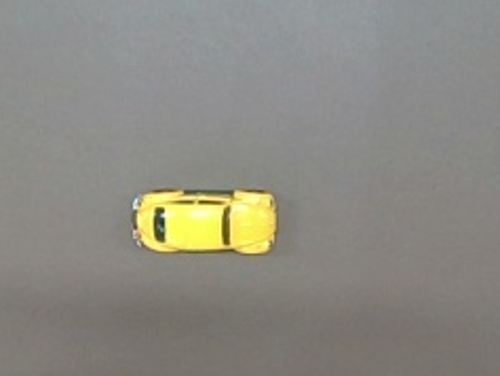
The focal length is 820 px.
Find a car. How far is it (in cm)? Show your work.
Position in the image: (174, 218)
Edge pixels: (133, 220), (274, 223)
Size in pixels = √((274 − 133)² + (223 − 220)²) = 141 px
Physical size ≈ 10.6 cm
Depth = focal length × physical size ÷ size in pixels = 820 × 10.6 ÷ 141 = 61.6 cm
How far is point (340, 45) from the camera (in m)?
0.61
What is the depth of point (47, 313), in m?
0.66
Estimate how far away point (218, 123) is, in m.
0.62
